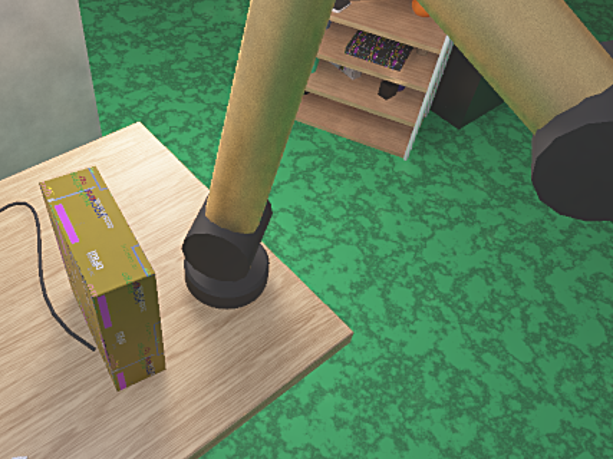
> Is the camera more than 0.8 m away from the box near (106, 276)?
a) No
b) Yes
a
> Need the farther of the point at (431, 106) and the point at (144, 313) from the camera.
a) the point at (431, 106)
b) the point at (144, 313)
a
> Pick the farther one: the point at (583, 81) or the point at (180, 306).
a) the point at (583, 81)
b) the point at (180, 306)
b
